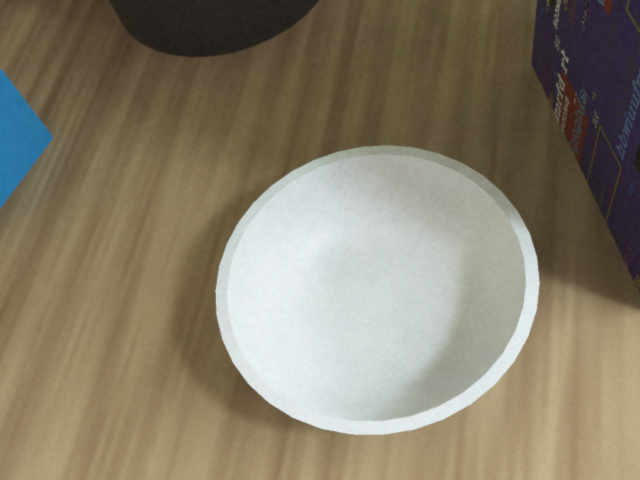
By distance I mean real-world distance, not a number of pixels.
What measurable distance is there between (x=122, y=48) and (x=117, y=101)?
0.026 metres

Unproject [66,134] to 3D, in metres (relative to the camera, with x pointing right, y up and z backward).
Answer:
(-0.088, 0.037, -0.259)

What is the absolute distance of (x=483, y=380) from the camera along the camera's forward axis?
16.6cm

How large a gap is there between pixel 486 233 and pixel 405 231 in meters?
0.025

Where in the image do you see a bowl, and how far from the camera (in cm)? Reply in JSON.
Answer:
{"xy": [377, 290], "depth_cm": 20.3}

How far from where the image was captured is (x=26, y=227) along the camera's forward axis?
24.1cm

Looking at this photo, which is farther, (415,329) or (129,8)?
(129,8)

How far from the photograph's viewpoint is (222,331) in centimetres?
18.4

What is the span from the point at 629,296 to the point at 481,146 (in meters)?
0.062

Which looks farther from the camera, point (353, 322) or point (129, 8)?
point (129, 8)

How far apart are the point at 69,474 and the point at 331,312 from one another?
8.1 centimetres

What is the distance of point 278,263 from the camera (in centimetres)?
20.5

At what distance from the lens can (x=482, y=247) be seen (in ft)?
0.642

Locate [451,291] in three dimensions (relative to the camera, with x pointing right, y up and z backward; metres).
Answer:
(0.035, -0.014, -0.199)

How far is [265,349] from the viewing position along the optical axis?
0.190 metres

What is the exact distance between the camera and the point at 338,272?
20.8 centimetres

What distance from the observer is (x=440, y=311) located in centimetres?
19.6

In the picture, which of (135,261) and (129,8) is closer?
(135,261)
